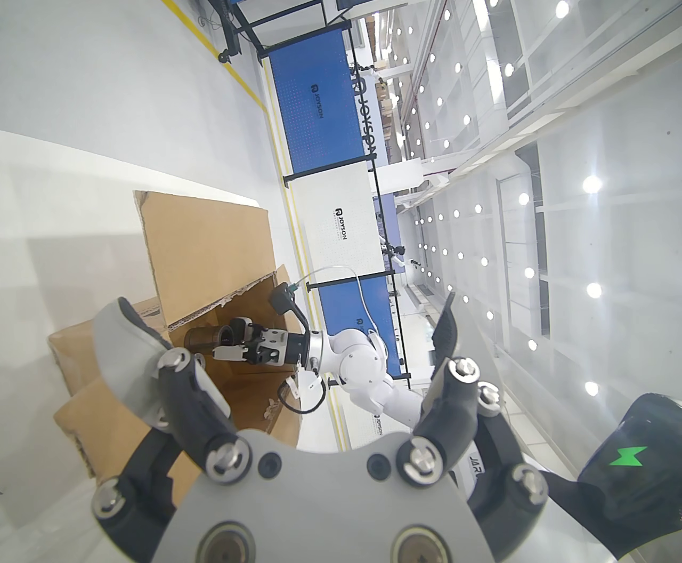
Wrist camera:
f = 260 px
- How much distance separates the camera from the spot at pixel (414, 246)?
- ~7.40 metres
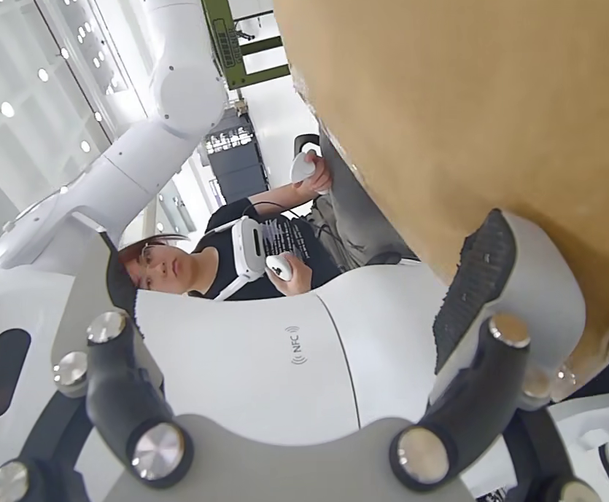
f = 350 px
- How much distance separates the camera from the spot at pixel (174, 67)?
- ~0.44 metres
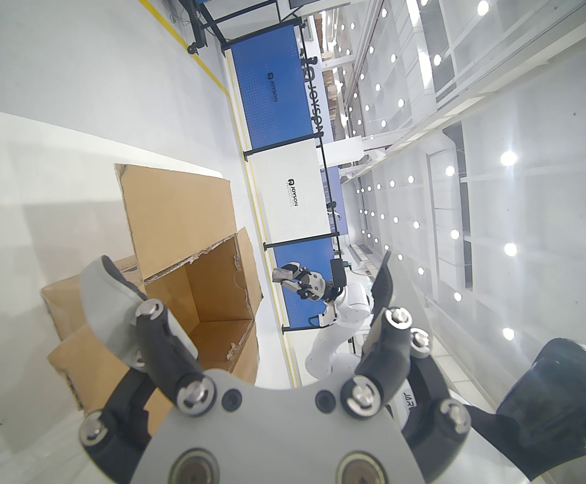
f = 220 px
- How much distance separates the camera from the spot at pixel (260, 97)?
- ~2.98 metres
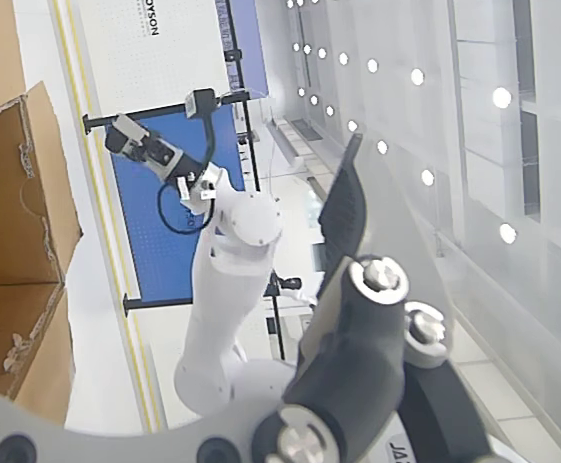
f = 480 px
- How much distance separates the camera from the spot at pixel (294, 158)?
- ~7.31 metres
